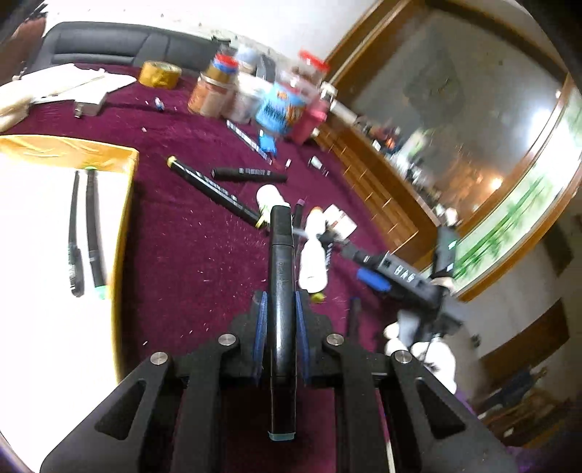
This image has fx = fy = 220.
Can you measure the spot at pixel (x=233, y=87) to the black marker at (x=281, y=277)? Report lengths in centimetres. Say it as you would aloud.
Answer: forty-two centimetres
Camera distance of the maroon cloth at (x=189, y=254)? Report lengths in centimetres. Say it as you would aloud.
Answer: twenty centimetres
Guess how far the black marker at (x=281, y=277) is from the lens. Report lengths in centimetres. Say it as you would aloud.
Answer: twelve centimetres
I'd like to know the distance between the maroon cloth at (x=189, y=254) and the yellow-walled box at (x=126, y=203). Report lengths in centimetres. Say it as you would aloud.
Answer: eight centimetres
